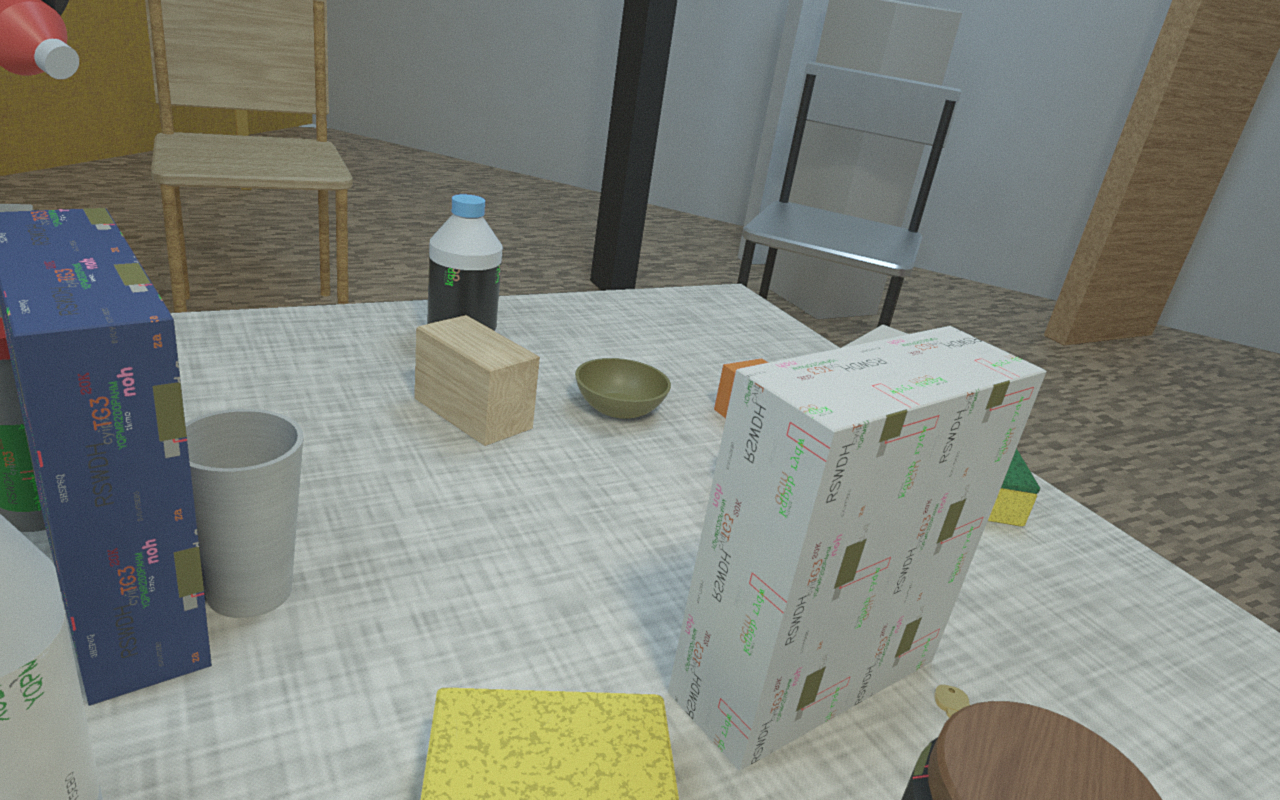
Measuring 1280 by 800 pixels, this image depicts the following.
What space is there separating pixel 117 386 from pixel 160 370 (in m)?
0.017

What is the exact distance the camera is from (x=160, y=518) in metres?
0.406

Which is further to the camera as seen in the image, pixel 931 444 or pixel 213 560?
pixel 213 560

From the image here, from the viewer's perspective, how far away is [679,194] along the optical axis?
4.087 m

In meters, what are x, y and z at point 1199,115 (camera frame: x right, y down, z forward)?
(1.880, -0.956, 2.923)

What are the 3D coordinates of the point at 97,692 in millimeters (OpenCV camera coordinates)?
(-266, 143, 426)

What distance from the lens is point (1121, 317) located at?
10.754ft

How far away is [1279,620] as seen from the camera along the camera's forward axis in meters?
1.832

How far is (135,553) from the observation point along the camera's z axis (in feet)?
1.332

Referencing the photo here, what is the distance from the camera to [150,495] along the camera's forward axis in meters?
0.398

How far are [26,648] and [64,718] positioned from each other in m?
0.044

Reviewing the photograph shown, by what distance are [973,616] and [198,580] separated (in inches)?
18.74

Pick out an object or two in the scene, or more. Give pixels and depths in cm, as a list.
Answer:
- block (476, 379): 67.7 cm
- bottle (464, 266): 80.2 cm

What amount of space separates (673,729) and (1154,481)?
2297 millimetres

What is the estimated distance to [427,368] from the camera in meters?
0.719

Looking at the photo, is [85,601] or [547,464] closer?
[85,601]

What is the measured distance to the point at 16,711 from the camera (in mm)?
313

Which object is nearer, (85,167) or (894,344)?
(894,344)
